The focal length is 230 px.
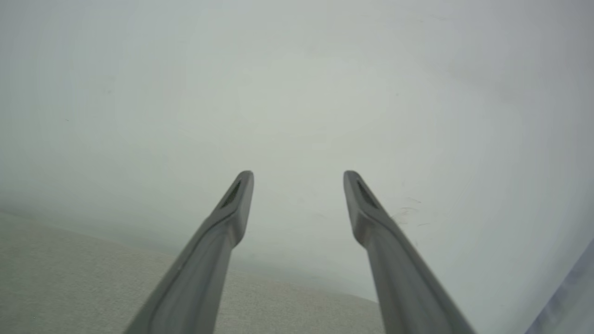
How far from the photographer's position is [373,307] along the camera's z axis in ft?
1.337

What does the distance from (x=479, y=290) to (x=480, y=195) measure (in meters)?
0.284

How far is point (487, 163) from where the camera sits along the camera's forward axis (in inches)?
19.94

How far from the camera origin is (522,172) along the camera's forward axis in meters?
0.506

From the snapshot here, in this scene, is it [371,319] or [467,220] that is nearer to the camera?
[371,319]

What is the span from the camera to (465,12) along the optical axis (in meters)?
0.436

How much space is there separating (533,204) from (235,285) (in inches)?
27.77

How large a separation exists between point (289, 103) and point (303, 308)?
15.55 inches

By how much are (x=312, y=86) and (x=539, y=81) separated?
1.612 feet

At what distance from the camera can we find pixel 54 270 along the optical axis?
32.0 cm

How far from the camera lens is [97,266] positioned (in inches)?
13.84

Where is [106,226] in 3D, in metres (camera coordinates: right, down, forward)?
(-0.521, 0.173, 0.608)

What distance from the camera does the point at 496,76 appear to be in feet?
1.513

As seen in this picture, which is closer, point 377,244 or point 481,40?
point 377,244

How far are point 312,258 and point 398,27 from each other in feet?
1.862

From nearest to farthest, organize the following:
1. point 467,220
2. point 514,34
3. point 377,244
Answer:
1. point 377,244
2. point 514,34
3. point 467,220

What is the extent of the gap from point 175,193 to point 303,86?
1.344ft

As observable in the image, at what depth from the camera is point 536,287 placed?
0.579m

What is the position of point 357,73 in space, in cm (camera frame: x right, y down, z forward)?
(13.2, -19.1, 47.8)

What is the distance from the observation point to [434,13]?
1.447ft

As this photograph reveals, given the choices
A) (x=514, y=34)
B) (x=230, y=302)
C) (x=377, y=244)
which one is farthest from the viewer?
(x=514, y=34)

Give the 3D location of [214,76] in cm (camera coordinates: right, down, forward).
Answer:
(-17.7, -19.4, 49.7)

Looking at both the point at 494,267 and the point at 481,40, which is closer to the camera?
the point at 481,40
